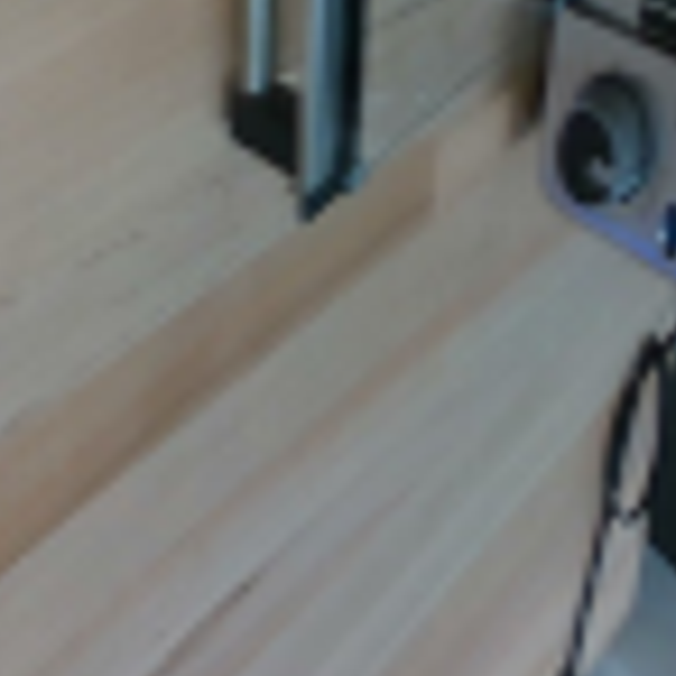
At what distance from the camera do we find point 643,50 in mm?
466

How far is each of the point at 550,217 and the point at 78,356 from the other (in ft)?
0.999

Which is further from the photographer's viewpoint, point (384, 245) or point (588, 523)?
point (588, 523)

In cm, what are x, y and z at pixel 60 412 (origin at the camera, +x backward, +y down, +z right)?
(-35.9, 1.7, -8.7)

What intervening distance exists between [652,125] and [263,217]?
6.73 inches

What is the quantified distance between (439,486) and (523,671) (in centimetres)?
20.7

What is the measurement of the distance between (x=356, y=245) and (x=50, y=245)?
155 mm

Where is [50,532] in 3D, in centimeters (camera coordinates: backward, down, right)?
(-37.2, 4.7, -9.3)

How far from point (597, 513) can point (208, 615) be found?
0.390 m

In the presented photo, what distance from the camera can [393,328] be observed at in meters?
0.502

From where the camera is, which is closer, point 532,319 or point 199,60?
point 199,60

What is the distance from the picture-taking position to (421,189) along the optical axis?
485 mm

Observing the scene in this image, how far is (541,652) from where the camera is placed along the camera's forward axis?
763 mm

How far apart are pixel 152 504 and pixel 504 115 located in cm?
21.9

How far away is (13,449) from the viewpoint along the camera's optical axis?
1.144ft

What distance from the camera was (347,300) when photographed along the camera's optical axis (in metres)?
0.467

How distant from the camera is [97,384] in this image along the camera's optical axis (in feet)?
1.211

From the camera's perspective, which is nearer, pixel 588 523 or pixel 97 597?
pixel 97 597

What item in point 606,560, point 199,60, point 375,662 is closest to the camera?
point 199,60

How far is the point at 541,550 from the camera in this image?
711mm

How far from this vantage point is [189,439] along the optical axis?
0.415 metres

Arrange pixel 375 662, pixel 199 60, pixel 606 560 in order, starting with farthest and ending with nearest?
1. pixel 606 560
2. pixel 375 662
3. pixel 199 60

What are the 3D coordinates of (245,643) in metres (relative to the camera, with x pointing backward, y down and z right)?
(-0.482, 0.096, -0.039)
